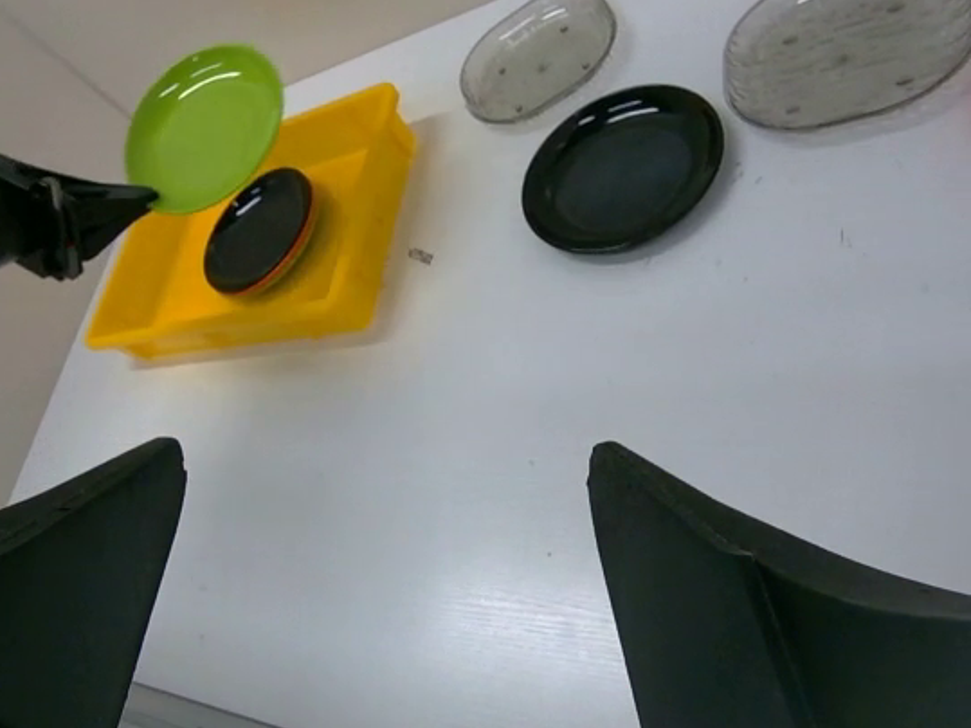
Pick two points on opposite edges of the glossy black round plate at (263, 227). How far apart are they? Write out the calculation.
Real size ~ 14.3 cm
Edge pixels: (218, 291), (303, 177)
Apparent size = sqrt((303 - 218)**2 + (291 - 177)**2) = 142 px
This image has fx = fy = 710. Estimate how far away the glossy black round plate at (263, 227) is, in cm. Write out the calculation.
Depth = focal length * real size / apparent size = 710 * 14.3 / 142 = 71.5 cm
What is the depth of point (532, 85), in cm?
63.0
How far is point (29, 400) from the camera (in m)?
0.868
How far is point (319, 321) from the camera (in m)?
0.605
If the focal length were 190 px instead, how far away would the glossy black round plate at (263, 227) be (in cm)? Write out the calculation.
Depth = focal length * real size / apparent size = 190 * 14.3 / 142 = 19.1 cm
